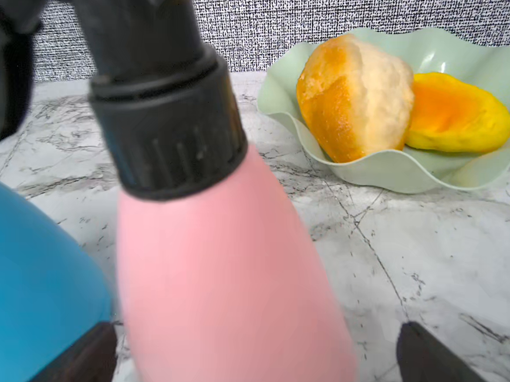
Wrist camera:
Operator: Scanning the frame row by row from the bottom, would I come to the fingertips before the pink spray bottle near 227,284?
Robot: yep
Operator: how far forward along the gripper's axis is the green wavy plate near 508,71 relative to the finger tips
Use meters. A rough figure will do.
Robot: 0.20 m
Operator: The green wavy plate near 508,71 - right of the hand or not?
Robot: yep
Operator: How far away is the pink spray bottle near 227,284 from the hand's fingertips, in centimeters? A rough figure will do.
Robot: 3 cm
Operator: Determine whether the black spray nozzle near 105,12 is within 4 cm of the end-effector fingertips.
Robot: nope
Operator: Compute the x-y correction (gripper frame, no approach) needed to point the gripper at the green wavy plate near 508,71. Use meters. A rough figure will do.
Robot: right by 0.21 m; up by 0.05 m
